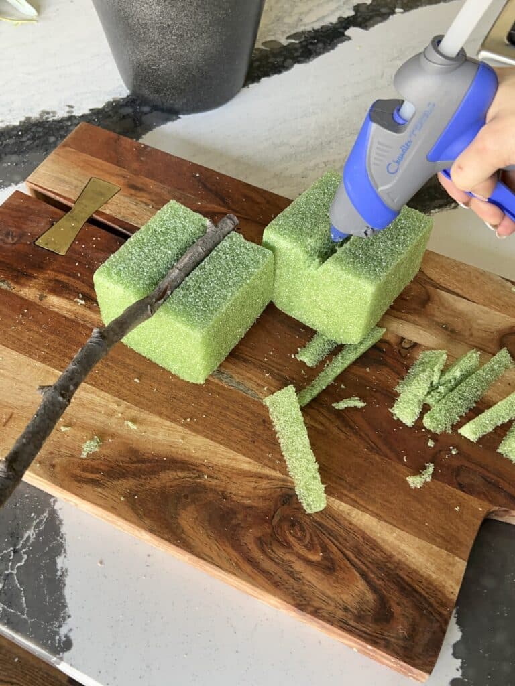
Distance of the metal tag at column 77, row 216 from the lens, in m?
around 0.609 m
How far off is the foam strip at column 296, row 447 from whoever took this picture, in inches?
around 20.8 in
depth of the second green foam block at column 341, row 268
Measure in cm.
around 53.6 cm
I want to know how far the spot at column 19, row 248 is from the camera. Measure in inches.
around 23.5 in
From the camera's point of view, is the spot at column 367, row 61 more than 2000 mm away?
no
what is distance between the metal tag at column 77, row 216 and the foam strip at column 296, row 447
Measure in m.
around 0.206 m
